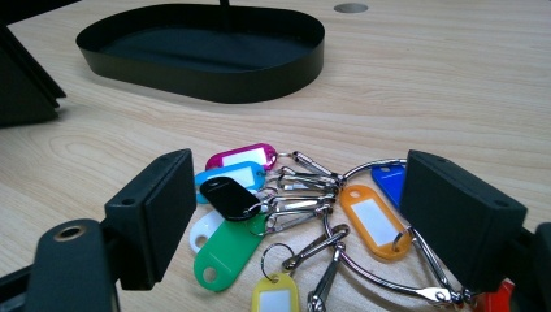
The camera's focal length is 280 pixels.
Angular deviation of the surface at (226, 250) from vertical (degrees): 52
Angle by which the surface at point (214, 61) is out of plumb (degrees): 89
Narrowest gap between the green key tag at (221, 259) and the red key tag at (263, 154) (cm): 4.0
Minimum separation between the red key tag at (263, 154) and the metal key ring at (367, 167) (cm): 4.4
